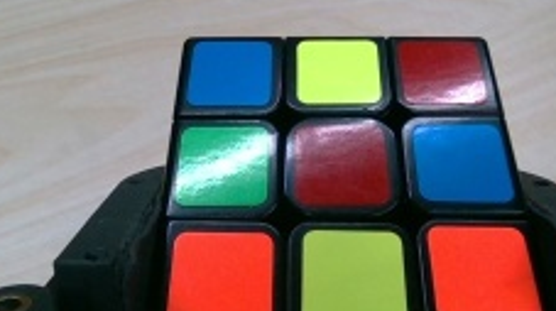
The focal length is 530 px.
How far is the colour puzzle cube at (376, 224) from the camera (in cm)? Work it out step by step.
Physical size ~ 5.1 cm
Edge pixels: (165, 224), (525, 224)
Size in pixels = 525 - 165 = 360 px
Depth = focal length * physical size / size in pixels = 530 * 5.1 / 360 = 7.5 cm
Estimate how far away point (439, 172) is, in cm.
7.6
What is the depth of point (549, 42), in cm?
19.2
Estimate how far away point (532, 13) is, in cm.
20.0
